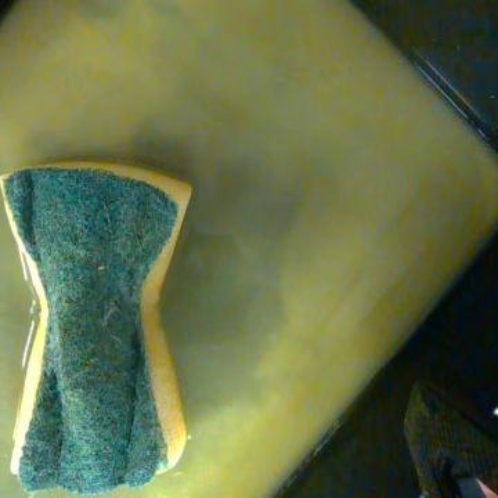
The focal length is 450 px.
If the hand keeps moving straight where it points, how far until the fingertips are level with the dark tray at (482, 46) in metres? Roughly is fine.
0.07m
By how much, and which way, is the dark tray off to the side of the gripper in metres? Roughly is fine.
0.09m right
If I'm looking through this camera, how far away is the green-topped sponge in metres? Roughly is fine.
0.12m
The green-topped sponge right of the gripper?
no
